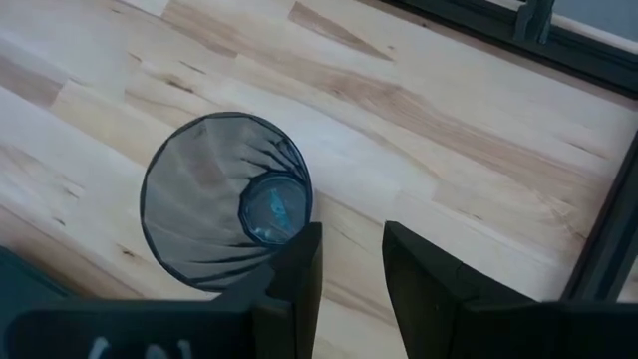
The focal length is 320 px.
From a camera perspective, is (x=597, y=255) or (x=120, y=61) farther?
(x=120, y=61)

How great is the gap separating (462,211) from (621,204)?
0.360ft

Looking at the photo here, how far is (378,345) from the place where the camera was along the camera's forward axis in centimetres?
24.9

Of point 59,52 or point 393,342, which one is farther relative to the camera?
point 59,52

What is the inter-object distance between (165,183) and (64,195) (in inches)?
8.16

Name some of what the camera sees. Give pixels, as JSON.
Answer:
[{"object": "cup", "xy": [224, 213]}]

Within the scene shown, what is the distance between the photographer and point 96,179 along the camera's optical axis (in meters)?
0.30

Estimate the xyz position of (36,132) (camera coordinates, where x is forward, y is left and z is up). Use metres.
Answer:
(0.316, 0.280, 0.048)

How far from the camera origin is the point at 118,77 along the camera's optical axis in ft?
1.03

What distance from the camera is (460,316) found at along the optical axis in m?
0.06

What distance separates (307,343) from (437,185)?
213 mm

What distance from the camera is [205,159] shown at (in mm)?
182

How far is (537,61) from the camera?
26.7 centimetres

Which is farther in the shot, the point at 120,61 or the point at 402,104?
the point at 120,61

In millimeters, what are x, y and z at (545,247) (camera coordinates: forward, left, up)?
(245, -172, -51)

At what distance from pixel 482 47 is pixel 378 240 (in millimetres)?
188

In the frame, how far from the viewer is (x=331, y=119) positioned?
0.28 meters

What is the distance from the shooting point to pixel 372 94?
28.1 cm
